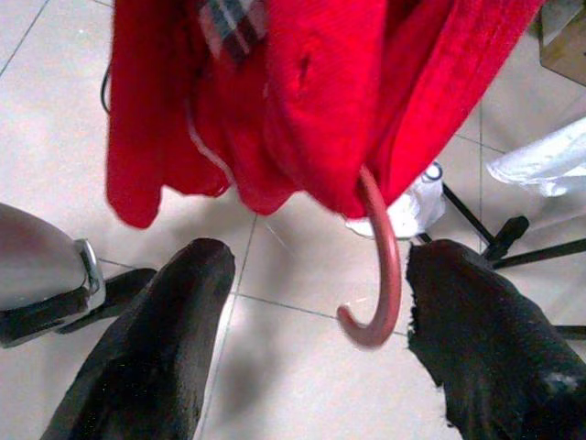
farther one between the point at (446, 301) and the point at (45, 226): The point at (45, 226)
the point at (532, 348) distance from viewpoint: 6 centimeters
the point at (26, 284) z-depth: 29 centimeters
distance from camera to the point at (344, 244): 80 centimeters
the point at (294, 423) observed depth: 67 centimeters
